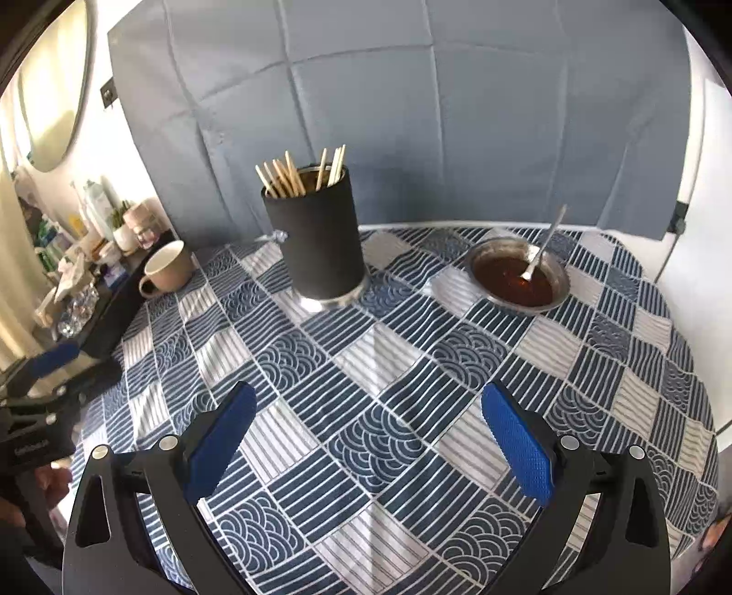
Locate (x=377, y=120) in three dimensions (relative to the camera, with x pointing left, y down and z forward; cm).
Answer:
(-1.8, -26.3, 34.1)

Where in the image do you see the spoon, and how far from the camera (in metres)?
(540, 252), 0.332 metres

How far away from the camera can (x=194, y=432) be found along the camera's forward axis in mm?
71

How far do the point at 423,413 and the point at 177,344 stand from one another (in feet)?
1.179

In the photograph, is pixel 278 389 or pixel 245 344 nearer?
pixel 278 389

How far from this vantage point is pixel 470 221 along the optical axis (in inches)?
17.71

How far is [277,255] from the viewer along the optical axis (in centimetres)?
47.7

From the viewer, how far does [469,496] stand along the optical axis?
189 mm

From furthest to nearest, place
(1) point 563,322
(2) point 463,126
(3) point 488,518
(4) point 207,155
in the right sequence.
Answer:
(4) point 207,155 → (2) point 463,126 → (1) point 563,322 → (3) point 488,518

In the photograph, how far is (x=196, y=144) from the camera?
0.375m

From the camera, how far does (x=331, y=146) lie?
37.9 cm

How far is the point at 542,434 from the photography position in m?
0.070

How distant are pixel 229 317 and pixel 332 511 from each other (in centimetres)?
30.2

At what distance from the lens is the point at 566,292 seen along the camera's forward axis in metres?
0.279

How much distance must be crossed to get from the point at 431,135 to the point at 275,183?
23.1cm

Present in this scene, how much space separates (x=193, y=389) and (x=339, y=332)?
0.208 metres

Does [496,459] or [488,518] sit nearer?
[488,518]

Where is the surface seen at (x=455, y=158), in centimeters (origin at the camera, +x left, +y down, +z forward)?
(-13.6, -21.8, 36.8)

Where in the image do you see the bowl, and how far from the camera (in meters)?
[519,277], 0.337 meters
